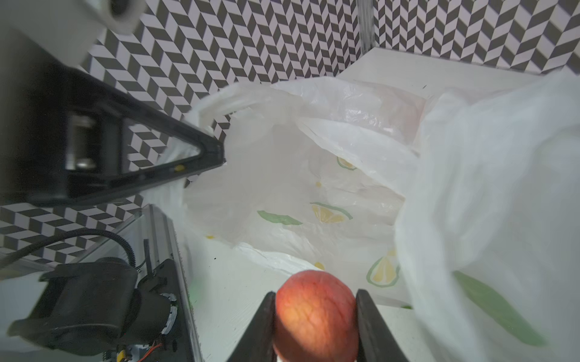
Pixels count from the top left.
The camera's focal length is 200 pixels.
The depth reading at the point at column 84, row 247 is 47cm.
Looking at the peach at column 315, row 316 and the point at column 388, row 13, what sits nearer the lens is the peach at column 315, row 316.
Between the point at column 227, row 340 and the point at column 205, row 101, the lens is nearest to the point at column 205, row 101.
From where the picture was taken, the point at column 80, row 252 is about 47cm away.
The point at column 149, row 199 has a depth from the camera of 13cm.
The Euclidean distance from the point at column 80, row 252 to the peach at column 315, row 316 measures 66cm.
